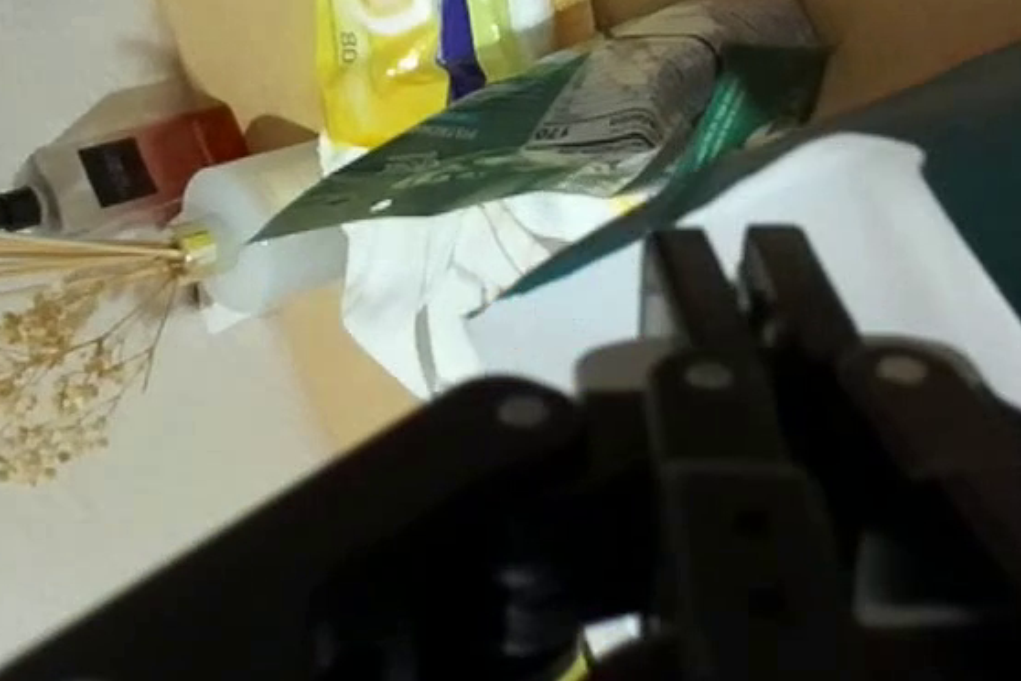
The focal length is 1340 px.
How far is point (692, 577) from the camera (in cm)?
9.2
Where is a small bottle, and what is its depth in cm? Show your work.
Position in the image: (253, 275)
Edge pixels: (235, 161), (281, 303)
Size in the image = sqrt((281 - 235)**2 + (303 - 161)**2) = 149 px
True size ~ 7.8 cm
Depth = focal length * true size / size in the image = 1340 * 7.8 / 149 = 70.1 cm
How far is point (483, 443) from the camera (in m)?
0.114
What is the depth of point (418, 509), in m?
0.105
